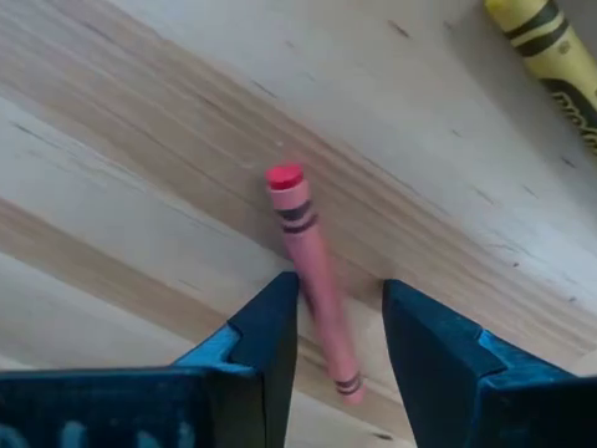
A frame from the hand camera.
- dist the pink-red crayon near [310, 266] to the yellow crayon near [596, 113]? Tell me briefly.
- approx 6.2cm
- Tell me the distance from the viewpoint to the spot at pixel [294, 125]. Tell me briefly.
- Around 7.8cm.
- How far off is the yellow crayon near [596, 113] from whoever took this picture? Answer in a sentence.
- The yellow crayon near [596, 113] sits about 6.9cm away.
